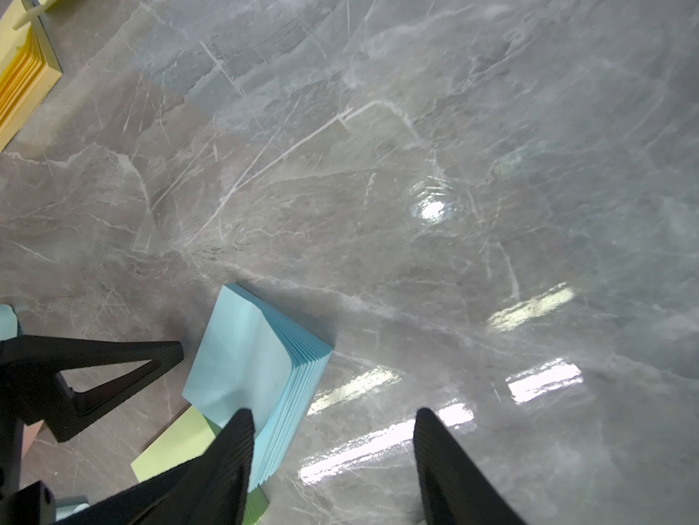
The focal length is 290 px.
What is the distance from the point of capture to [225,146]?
18.8cm

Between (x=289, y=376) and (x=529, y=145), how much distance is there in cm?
15.6

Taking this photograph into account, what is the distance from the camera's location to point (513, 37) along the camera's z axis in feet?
0.471

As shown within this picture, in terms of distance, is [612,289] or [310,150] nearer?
[612,289]

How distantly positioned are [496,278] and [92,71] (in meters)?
0.320

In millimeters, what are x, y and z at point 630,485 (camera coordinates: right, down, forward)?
(123, 91, 138)

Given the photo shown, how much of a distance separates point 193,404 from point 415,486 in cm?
14.1

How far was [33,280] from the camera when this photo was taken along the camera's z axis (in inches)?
9.58

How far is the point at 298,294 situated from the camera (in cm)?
17.8

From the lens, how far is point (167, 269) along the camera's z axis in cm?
20.3

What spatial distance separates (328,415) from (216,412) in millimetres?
71

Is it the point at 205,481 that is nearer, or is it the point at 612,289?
the point at 205,481

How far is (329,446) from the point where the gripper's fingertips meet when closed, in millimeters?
94

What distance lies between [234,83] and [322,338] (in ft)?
0.530

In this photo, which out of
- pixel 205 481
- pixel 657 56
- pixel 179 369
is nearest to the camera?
pixel 205 481

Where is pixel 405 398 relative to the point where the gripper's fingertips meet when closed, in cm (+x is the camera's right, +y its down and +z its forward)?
(3.4, 2.0, 6.6)

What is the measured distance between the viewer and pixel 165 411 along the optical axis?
0.207 metres

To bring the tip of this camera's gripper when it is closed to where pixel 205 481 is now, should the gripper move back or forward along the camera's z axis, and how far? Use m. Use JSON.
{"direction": "back", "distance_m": 0.032}

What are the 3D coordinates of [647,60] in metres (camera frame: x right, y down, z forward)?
(0.128, -0.081, 0.131)

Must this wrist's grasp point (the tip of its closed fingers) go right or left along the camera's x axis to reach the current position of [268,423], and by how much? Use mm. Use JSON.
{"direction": "left", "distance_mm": 37}

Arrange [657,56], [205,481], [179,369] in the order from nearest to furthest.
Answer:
[205,481]
[657,56]
[179,369]

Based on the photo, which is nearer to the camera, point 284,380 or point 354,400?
point 284,380

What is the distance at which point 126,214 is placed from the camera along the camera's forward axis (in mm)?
212

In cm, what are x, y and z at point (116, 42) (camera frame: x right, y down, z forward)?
(-17.8, -15.6, 21.1)

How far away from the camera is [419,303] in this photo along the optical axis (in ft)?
0.522

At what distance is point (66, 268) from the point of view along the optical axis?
23.1 cm

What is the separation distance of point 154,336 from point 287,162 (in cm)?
15.3
